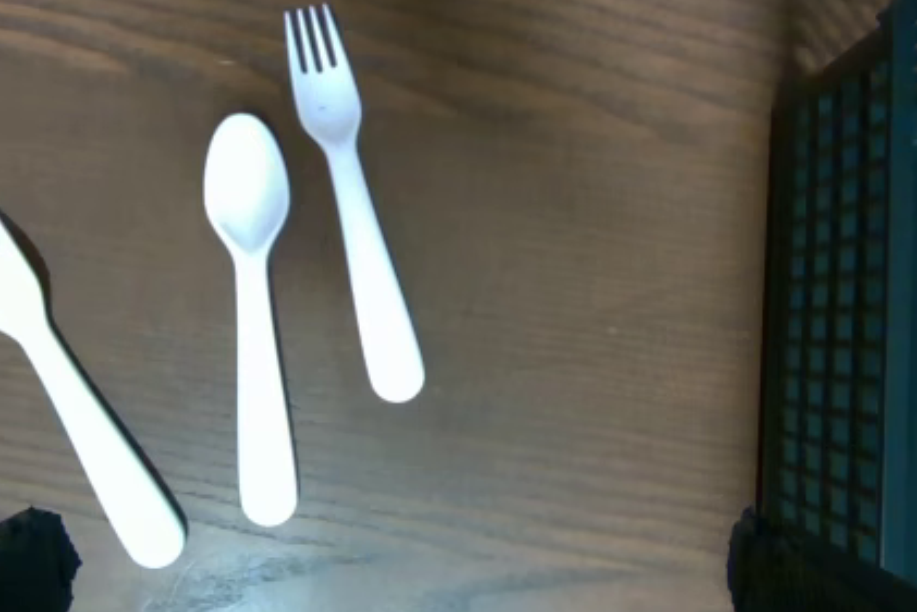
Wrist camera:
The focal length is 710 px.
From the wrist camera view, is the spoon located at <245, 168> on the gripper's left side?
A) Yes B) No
A)
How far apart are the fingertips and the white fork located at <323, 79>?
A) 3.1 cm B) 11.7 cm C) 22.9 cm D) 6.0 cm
C)
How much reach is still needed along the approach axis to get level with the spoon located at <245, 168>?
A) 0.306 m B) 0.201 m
B)
